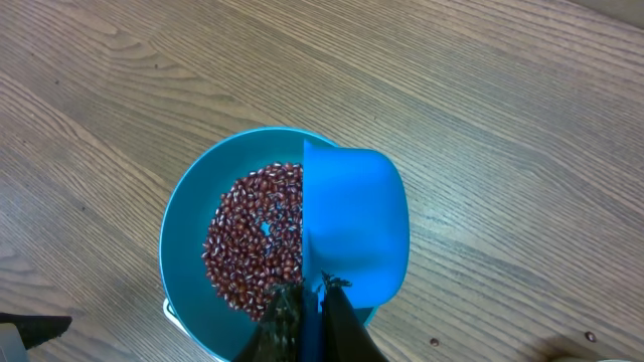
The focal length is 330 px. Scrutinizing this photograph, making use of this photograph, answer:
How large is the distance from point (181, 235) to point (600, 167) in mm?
369

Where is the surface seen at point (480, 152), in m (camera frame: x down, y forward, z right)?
(-0.026, 0.312, 0.155)

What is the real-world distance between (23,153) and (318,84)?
0.370 m

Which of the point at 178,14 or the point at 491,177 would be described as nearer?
the point at 491,177

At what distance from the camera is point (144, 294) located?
34.3 centimetres

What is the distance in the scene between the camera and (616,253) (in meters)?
0.281

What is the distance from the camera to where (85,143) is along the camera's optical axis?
15.07 inches

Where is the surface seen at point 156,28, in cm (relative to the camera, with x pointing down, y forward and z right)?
(-18.3, 39.2, -19.7)

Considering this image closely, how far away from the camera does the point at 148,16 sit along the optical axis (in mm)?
397

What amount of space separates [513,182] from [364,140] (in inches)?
5.70

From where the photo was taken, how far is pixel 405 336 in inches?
11.71

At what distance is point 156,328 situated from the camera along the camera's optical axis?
0.335m

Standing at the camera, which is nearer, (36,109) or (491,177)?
(491,177)

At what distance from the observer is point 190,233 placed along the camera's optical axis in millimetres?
261

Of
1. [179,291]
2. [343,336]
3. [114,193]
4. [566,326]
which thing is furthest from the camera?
[114,193]

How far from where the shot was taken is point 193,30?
15.10 inches

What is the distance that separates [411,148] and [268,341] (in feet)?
0.944

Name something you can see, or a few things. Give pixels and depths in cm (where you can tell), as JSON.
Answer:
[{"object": "bowl", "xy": [181, 217], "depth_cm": 25.2}, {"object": "beans", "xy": [252, 246], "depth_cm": 27.7}, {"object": "scoop", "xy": [354, 226]}]
